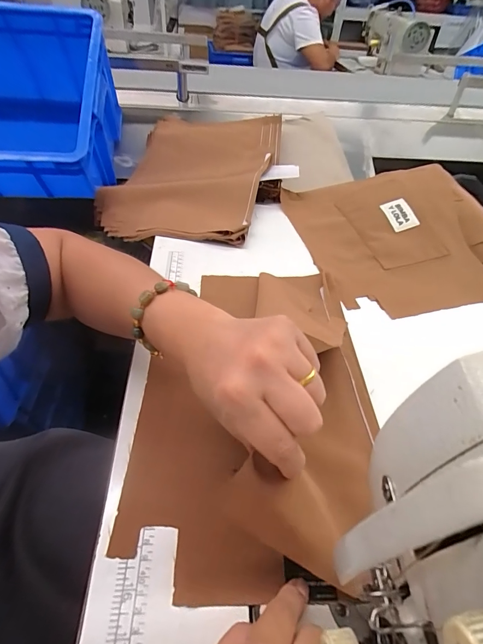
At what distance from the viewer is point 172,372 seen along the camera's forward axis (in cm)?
36.8

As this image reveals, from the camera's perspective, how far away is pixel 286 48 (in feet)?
5.446

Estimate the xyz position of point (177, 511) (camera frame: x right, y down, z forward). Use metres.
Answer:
(-0.051, 0.152, 0.279)

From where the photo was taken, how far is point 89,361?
97.2cm

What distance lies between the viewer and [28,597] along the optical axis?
32.6 centimetres

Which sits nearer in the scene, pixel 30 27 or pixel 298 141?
pixel 30 27

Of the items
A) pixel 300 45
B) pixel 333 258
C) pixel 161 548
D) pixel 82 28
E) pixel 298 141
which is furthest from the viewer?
pixel 300 45

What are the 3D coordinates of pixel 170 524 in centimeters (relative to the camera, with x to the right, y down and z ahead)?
(-5.5, 15.8, 27.3)

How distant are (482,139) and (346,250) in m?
0.689

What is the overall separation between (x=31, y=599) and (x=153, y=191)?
575mm

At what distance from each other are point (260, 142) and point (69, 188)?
416 millimetres

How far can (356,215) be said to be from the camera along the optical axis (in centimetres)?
58.1

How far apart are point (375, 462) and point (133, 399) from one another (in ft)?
0.817

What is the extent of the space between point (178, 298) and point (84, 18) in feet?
2.244

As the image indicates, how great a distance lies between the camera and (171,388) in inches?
14.16

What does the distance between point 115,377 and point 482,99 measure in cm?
124.7

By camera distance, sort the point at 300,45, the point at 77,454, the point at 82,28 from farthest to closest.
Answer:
the point at 300,45
the point at 82,28
the point at 77,454

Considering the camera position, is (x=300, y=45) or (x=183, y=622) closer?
(x=183, y=622)

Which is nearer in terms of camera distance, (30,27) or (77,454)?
(77,454)

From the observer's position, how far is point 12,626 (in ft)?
1.016

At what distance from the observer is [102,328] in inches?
13.96

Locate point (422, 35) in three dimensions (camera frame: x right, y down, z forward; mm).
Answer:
(742, -1175, 1430)

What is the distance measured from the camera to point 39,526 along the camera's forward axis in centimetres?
35.1
